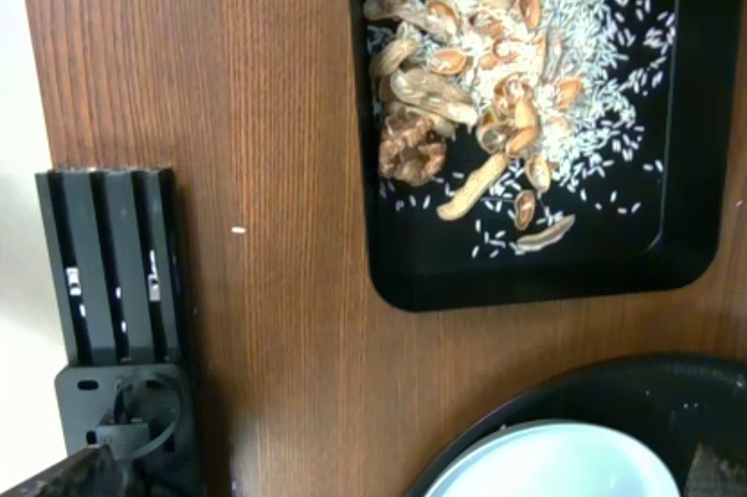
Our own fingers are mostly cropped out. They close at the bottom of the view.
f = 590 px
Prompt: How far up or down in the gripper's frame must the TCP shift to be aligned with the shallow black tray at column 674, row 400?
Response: The up/down move of the end effector in its own frame that lines it up with the shallow black tray at column 674, row 400 is 17.0 cm down.

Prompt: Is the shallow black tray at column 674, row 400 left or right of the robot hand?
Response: Measured against the claw, the shallow black tray at column 674, row 400 lies right.

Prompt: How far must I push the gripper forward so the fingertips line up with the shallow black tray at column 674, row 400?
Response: The axial distance from the jaws to the shallow black tray at column 674, row 400 is 23.0 cm.

